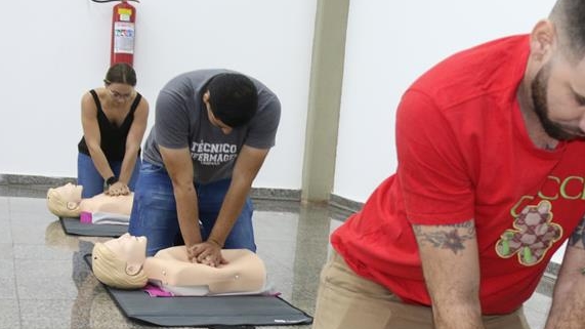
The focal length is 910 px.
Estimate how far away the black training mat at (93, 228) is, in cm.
443.8
